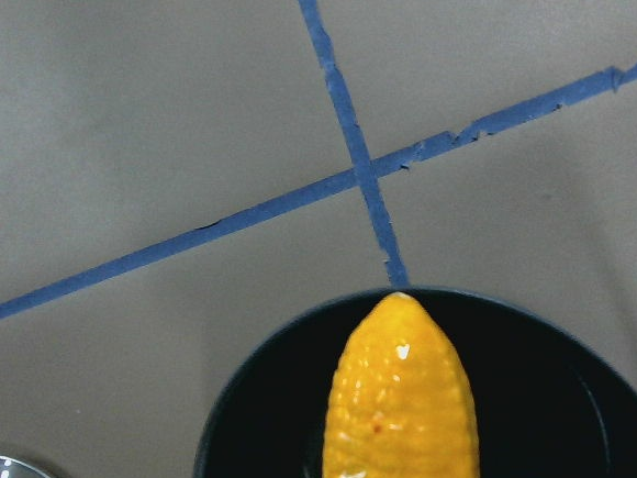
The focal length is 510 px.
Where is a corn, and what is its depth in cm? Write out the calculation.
Pixel: (401, 435)
Edge pixels: (328, 405), (472, 405)
Apparent size = 472 - 328 = 144 px
True size ≈ 5.0 cm
Distance from the camera = focal length · true size / apparent size = 510 · 5.0 / 144 = 17.7 cm
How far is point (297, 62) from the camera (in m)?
0.28
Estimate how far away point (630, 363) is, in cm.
23.5
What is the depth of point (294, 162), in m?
0.28
